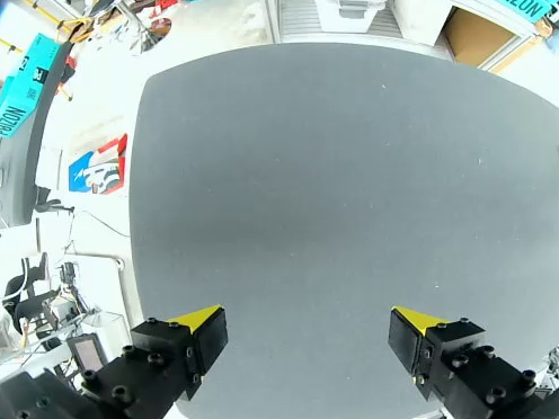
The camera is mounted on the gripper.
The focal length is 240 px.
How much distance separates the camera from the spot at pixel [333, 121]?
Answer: approx. 32.0 centimeters
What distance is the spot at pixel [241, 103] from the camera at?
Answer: approx. 33.8 centimeters
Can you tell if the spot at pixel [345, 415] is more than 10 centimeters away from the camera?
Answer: yes
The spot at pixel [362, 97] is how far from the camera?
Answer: approx. 31.7 centimeters
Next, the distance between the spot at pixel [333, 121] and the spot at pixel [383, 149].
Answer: approx. 8.3 centimeters
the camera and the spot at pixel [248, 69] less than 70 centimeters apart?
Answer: yes
